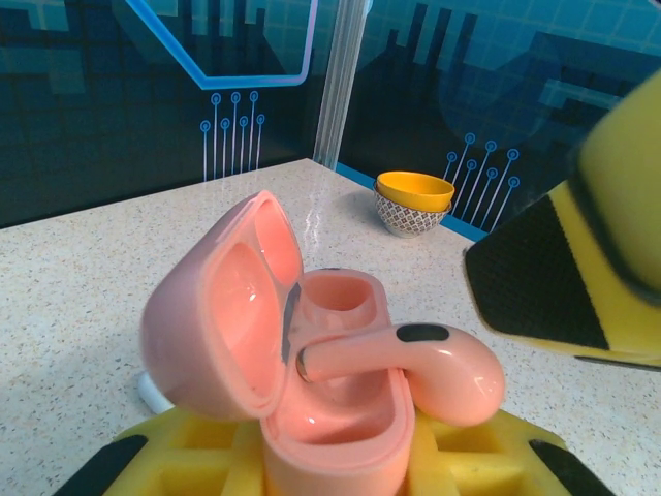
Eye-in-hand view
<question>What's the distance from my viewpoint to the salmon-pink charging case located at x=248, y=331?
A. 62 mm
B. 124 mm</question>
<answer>A</answer>
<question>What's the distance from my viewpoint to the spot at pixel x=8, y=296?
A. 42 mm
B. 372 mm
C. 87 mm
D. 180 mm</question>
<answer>B</answer>
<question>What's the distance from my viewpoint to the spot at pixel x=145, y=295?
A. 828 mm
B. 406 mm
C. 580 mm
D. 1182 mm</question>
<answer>B</answer>
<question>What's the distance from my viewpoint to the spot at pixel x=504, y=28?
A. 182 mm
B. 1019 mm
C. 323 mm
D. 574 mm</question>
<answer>D</answer>
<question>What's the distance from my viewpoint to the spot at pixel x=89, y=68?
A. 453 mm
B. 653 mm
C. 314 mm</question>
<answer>A</answer>
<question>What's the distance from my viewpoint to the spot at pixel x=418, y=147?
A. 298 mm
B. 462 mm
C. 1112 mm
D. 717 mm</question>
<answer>D</answer>
